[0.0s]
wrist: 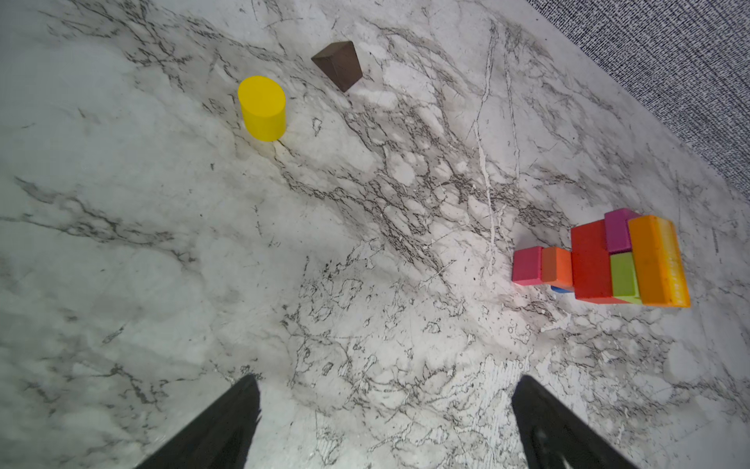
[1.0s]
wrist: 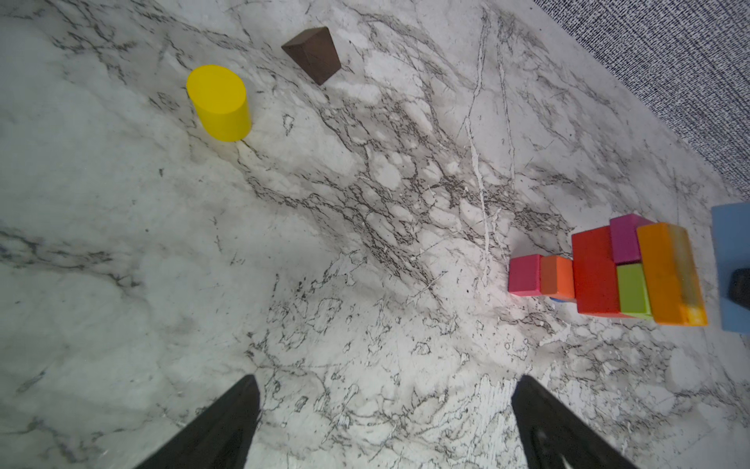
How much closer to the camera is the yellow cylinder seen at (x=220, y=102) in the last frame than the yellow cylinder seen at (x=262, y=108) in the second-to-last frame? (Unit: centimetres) 2.7
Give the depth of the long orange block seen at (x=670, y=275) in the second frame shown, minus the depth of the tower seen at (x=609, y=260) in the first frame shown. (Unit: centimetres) -4.6
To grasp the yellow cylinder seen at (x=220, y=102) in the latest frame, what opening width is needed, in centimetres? 3.0
